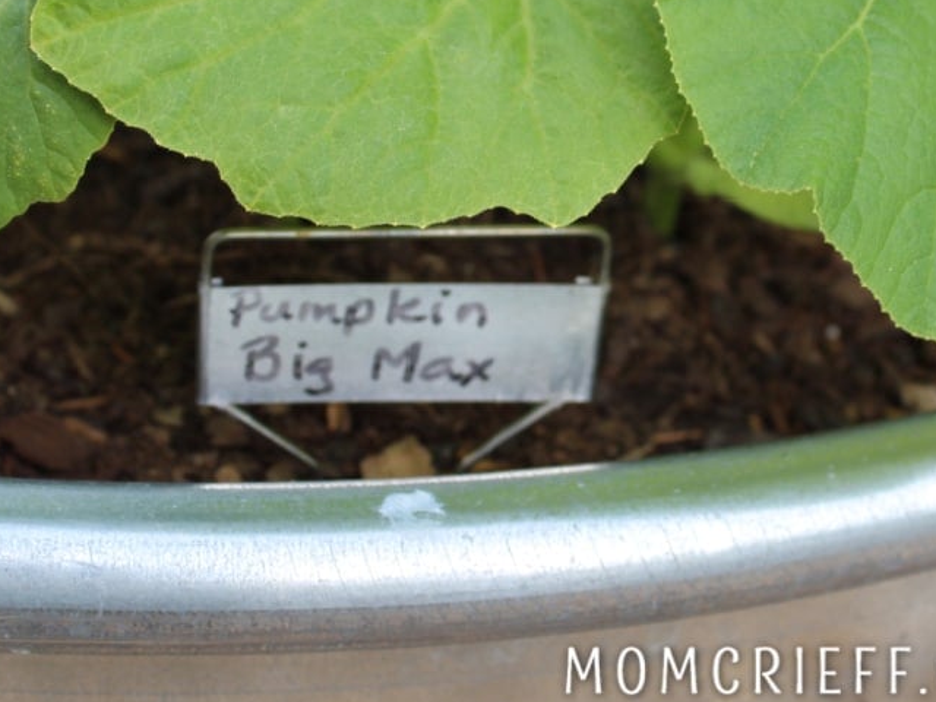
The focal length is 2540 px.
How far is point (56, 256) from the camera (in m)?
0.645
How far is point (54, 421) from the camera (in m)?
0.610
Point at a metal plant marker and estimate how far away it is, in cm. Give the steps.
Position in the image: (399, 335)
Edges: (204, 340), (600, 332)
Apparent span = √((600 - 204)² + (340 - 332)²) = 396 px
Physical span ≈ 9.2 cm
Distance = focal length × physical span / apparent span = 2540 × 9.2 / 396 = 59.0 cm
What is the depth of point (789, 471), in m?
0.541
